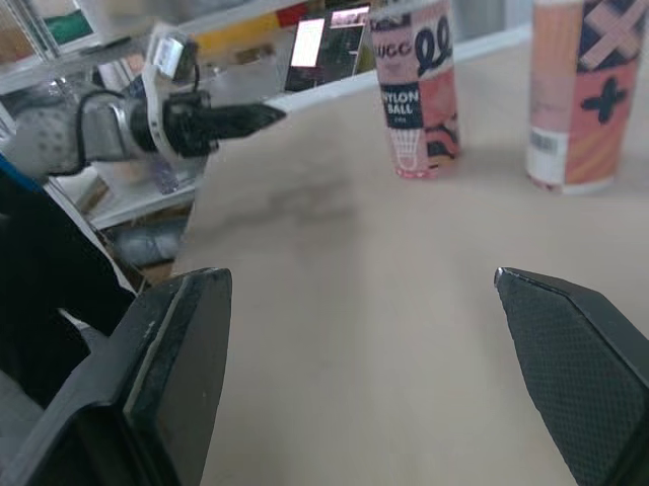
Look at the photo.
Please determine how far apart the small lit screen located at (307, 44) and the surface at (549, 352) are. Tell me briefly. 0.99 metres or so.
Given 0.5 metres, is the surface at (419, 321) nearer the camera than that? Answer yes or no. Yes
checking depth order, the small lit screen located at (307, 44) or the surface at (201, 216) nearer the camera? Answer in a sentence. That would be the surface at (201, 216).
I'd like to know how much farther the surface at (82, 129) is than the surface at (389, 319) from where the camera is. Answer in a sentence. It's 0.14 metres farther away.
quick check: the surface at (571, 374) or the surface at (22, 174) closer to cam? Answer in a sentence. The closer one is the surface at (571, 374).
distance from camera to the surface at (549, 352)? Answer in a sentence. The depth is 0.08 metres.
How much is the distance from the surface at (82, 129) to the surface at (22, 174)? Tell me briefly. approx 0.07 metres
